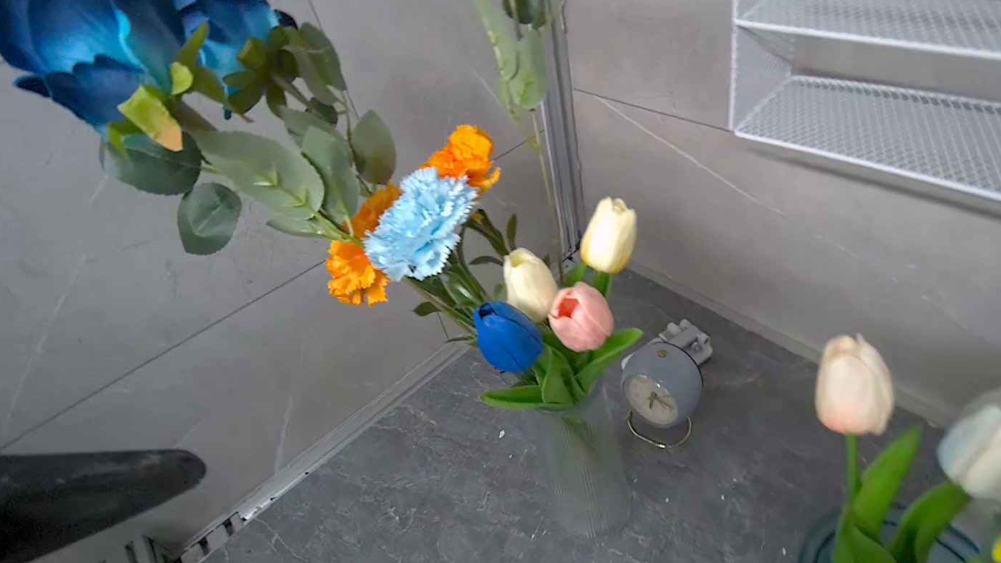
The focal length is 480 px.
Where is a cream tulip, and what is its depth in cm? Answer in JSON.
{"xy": [854, 396], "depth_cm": 22.7}
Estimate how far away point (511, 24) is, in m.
0.311
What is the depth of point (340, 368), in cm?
66.4
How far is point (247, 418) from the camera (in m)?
0.608
